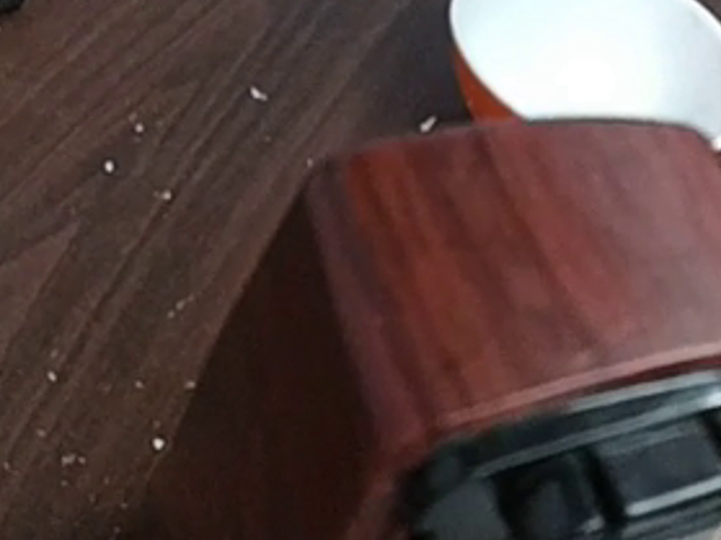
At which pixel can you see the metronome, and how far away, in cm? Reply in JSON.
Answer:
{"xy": [523, 381], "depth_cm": 5.4}

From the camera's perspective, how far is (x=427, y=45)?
1.213 ft

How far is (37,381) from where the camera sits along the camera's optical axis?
0.260 m

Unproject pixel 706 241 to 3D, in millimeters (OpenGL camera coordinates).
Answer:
(26, 2, -62)

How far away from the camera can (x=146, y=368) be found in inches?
10.52

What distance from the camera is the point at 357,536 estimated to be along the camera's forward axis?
6.2 centimetres

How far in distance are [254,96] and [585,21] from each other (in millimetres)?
138

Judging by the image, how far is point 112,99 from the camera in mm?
328

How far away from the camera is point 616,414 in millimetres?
55

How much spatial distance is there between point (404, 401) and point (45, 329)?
24.1cm

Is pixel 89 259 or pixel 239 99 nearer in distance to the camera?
pixel 89 259

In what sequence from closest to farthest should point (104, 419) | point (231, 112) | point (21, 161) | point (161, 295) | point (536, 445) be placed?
point (536, 445) → point (104, 419) → point (161, 295) → point (21, 161) → point (231, 112)

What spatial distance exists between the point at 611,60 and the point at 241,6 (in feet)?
0.526

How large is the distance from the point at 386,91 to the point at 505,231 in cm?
29.6

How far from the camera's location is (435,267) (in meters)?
0.059

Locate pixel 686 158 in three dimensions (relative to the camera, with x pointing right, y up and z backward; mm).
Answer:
(27, 9, -67)

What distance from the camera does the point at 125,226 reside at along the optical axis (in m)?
0.296

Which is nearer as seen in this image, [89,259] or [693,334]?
[693,334]
